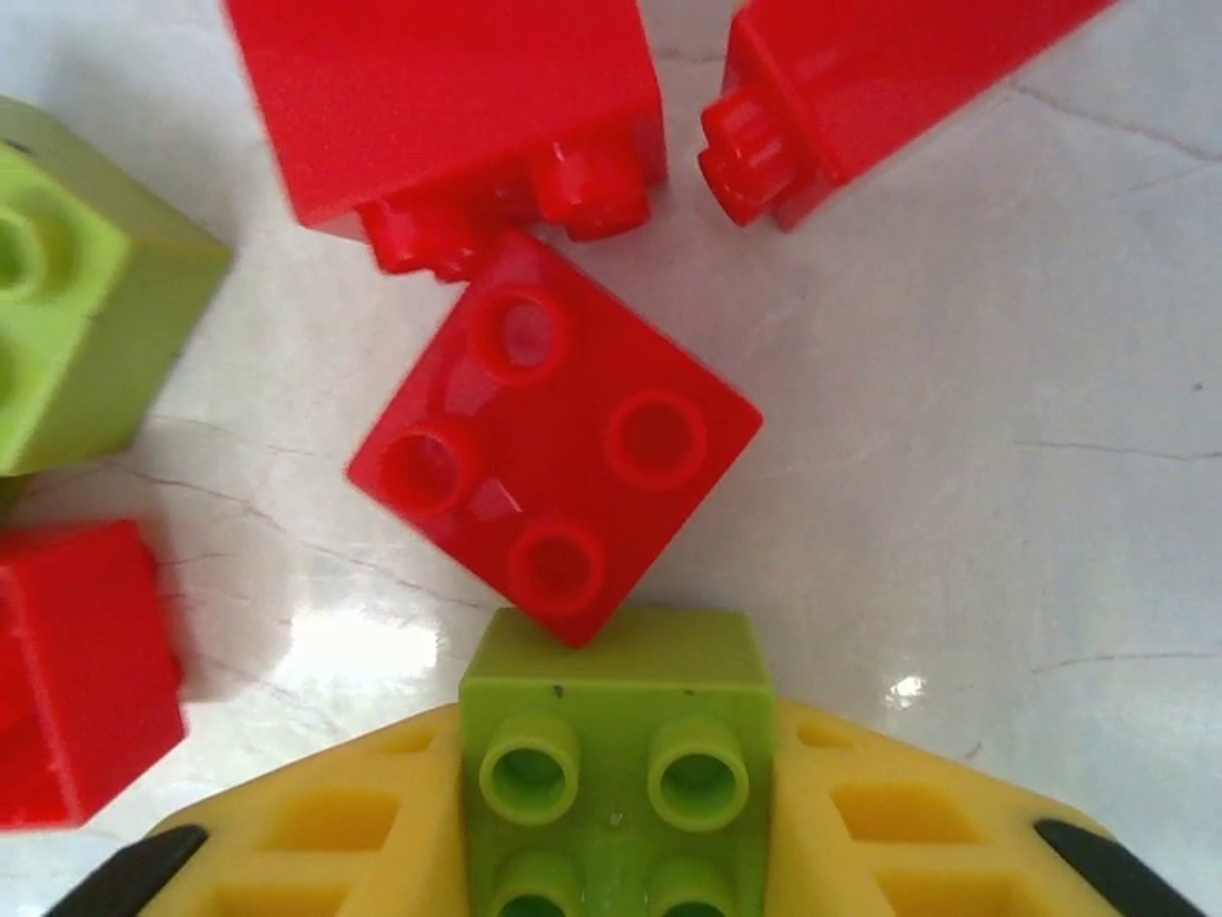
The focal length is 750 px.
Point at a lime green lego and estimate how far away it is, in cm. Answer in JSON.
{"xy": [617, 755], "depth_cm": 7.5}
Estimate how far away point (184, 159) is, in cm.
9.3
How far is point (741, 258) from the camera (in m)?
0.088
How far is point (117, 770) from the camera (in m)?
0.089
